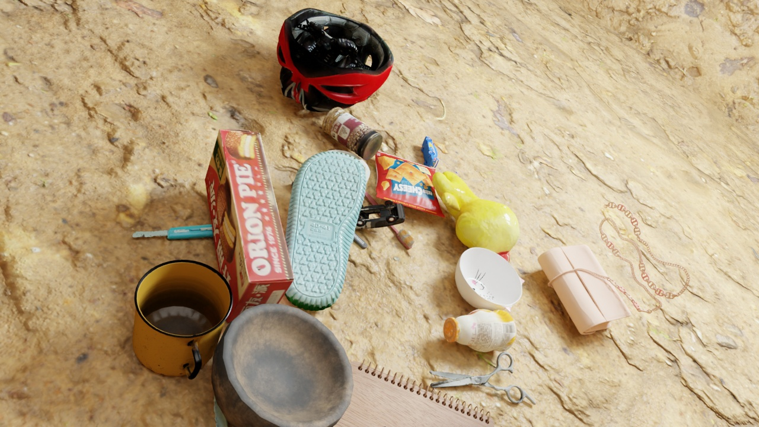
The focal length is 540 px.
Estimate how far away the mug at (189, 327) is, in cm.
61.3
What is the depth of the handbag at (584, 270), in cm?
93.6
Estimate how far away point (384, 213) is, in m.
0.884
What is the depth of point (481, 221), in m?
0.932
